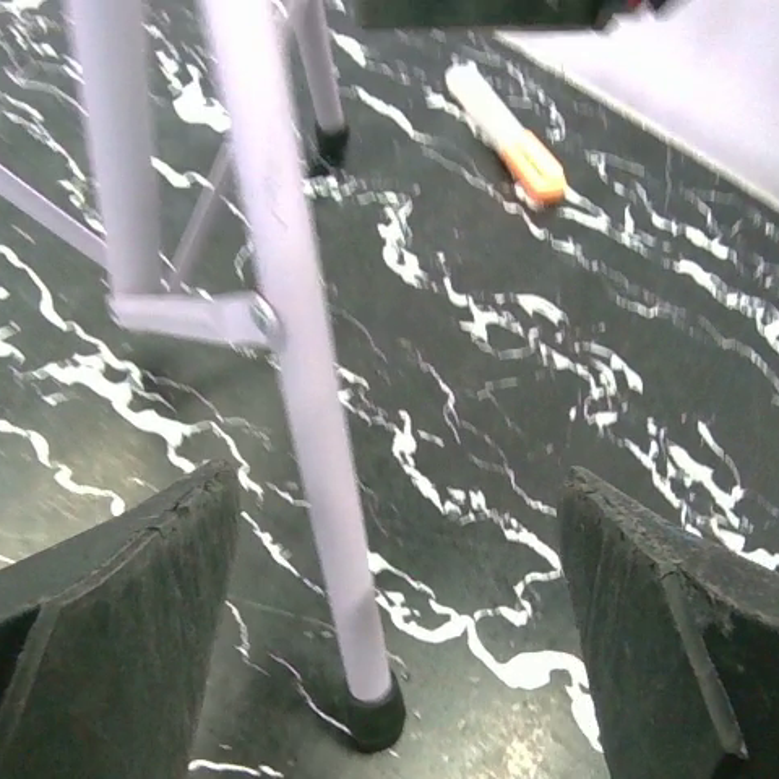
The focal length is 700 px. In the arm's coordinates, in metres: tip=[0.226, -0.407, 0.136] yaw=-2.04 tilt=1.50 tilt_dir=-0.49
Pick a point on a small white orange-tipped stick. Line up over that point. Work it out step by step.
Small white orange-tipped stick: pixel (528, 158)
Going straight down, the gripper lands at: (359, 558)
Offset right in the picture ≈ 0.101 m
Offset up in the picture ≈ 0.285 m
Picture right, in the arm's axes = (cos(yaw), sin(yaw)) = (cos(-2.04), sin(-2.04)) = (-0.452, -0.892)
Picture up, in the arm's axes = (-sin(yaw), cos(yaw)) = (0.892, -0.452)
Move = offset right · picture right + offset up · picture up = 0.101 · (-0.452, -0.892) + 0.285 · (0.892, -0.452) = (0.209, -0.219) m
New position = tip + move = (0.226, -0.407) + (0.209, -0.219) = (0.435, -0.626) m
Distance to move = √(0.209² + (-0.219)²) = 0.303 m
Lined up to begin with (within 0.02 m)? 0.303 ≥ 0.02, so no
